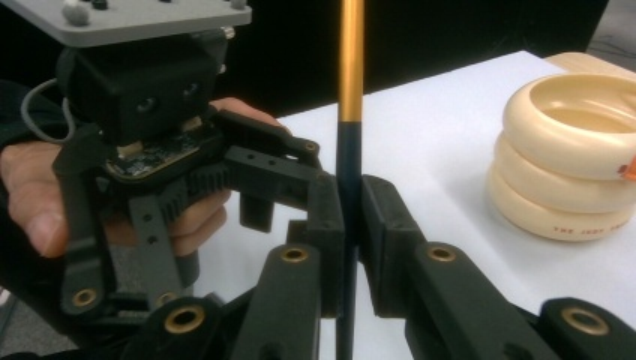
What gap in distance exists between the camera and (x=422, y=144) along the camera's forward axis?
0.361m

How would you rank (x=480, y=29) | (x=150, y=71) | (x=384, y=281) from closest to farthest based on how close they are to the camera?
1. (x=384, y=281)
2. (x=150, y=71)
3. (x=480, y=29)

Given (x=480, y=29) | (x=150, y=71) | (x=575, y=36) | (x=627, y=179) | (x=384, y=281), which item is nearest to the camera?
(x=384, y=281)

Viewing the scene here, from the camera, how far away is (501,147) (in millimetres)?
254

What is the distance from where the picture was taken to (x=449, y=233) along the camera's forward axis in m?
0.274

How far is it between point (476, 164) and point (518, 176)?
3.47 inches

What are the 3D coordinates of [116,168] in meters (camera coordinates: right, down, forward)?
(-0.079, -0.004, 0.128)

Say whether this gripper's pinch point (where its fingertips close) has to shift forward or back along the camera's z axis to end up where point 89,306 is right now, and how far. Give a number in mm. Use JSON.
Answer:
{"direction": "back", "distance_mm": 19}

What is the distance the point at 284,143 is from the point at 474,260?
0.184 metres

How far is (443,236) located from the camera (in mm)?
273

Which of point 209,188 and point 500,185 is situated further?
point 500,185

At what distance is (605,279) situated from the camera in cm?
22.8

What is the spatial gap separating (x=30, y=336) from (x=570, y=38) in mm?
2125

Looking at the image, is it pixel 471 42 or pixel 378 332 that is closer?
pixel 378 332

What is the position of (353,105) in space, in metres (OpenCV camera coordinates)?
(0.010, -0.021, 0.091)

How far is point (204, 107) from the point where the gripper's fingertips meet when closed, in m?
0.087

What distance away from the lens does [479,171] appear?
32.1 cm

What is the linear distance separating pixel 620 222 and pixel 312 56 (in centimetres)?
80.6

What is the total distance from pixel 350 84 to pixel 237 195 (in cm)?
27.6

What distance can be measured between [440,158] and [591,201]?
14.3 centimetres

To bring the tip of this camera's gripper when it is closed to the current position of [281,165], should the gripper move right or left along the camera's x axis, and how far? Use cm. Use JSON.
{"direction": "left", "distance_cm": 2.5}

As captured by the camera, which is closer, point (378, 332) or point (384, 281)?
point (384, 281)

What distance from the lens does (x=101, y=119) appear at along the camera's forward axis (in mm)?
127

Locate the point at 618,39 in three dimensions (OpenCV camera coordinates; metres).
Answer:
(1.769, -0.823, 1.908)

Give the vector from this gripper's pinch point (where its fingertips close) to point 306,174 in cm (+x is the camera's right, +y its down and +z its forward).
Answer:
(-1.4, -0.9, 3.5)

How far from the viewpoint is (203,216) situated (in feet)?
0.574

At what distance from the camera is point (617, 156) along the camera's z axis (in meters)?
0.189
